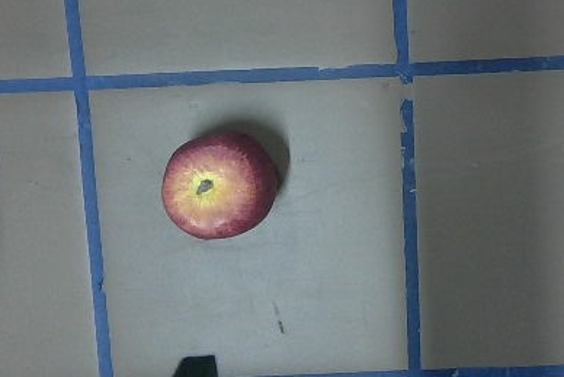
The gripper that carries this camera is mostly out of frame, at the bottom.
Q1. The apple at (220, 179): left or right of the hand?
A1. The apple at (220, 179)? left.

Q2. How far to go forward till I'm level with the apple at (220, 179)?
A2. Around 0.289 m forward.

